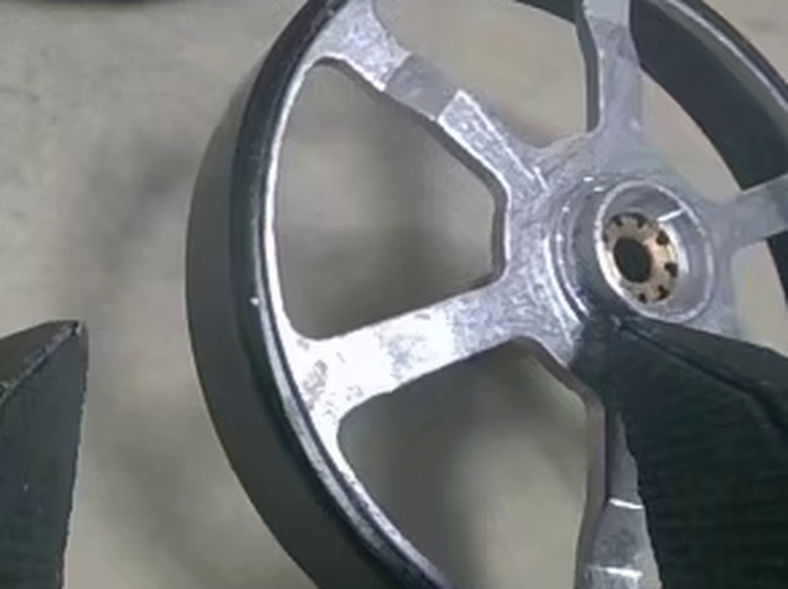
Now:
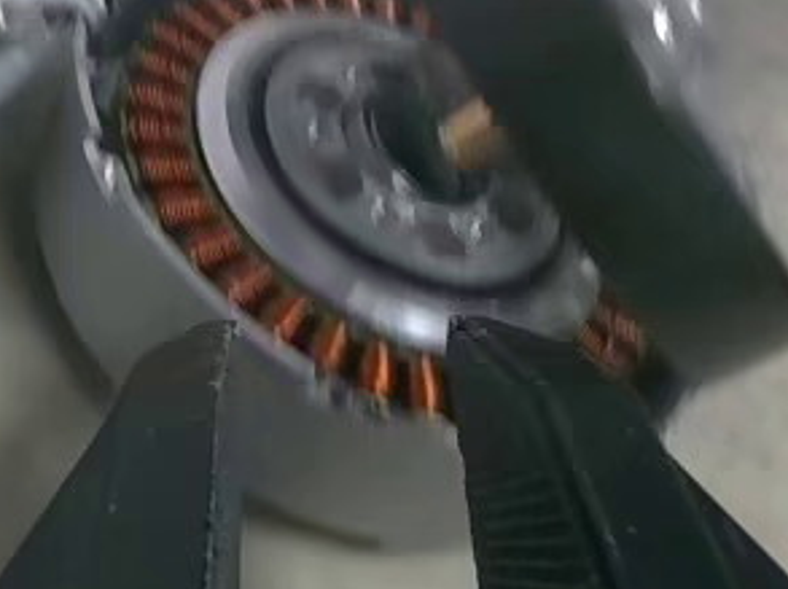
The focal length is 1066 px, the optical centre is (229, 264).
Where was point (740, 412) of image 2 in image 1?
out of view
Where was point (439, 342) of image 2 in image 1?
out of view
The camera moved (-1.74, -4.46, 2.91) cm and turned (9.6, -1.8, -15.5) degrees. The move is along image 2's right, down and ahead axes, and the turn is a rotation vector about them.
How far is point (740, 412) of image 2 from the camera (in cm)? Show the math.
Same point in image 1: out of view, so can't triangulate
Estimated depth ~ 15.4 cm
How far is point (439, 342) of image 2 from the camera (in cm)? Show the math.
Same point in image 1: out of view, so can't triangulate
Estimated depth ~ 11.1 cm
